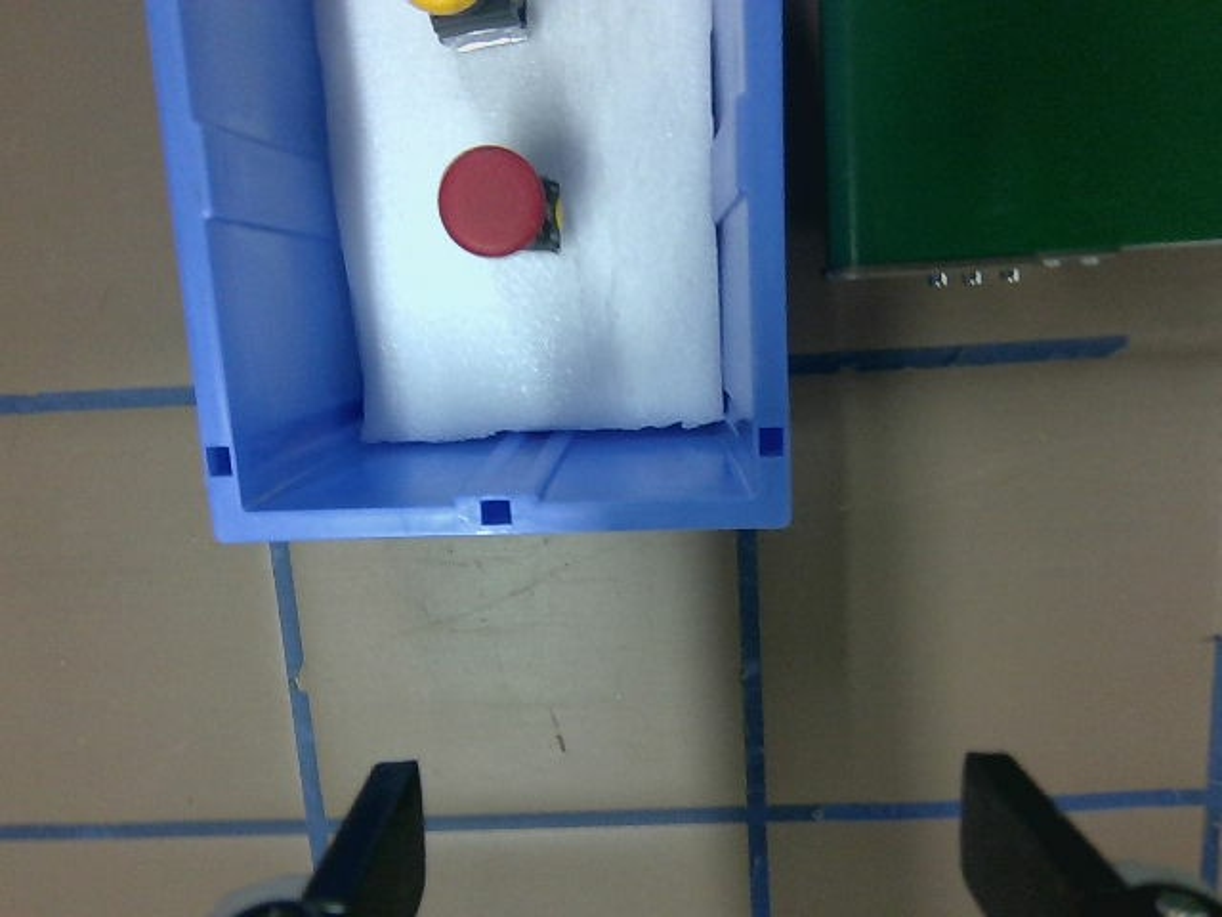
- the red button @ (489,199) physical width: 3.7 centimeters
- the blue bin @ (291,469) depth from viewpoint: 34.7 centimeters
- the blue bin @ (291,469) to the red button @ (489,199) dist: 13.1 centimeters
